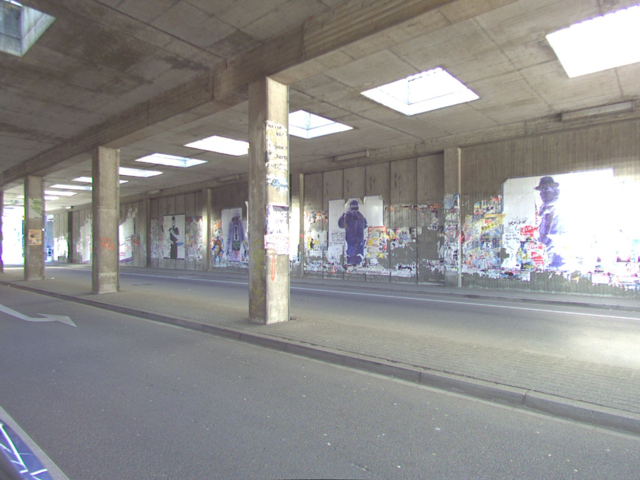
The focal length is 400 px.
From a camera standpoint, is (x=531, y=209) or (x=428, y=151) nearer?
(x=531, y=209)

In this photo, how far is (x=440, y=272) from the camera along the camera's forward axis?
1347cm

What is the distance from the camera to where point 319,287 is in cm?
1465

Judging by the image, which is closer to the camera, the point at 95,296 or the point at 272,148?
the point at 272,148

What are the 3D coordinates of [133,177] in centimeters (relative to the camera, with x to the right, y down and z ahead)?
(-942, -305, 2016)

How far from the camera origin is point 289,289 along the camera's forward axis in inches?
277

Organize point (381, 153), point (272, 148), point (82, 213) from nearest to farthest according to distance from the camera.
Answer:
point (272, 148), point (381, 153), point (82, 213)

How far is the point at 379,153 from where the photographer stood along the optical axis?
1478 cm

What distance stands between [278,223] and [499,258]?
8202mm

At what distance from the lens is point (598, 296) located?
33.9ft

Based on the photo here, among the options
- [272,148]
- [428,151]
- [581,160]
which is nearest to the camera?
[272,148]

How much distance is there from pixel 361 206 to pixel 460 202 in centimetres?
398

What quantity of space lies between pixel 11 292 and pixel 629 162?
18.8 meters

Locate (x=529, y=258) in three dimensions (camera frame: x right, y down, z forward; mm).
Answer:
(6122, 530, 11646)

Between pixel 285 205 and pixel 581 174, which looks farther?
pixel 581 174

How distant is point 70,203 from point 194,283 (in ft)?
71.0

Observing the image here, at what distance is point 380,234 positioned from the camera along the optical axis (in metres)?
15.0

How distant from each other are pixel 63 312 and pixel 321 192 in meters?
10.5

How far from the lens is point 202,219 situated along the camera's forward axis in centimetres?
2233

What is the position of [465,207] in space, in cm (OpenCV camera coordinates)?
(472, -101, 1285)

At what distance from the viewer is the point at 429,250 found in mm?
13692

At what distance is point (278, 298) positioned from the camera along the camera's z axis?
6.77m

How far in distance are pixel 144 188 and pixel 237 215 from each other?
293 inches
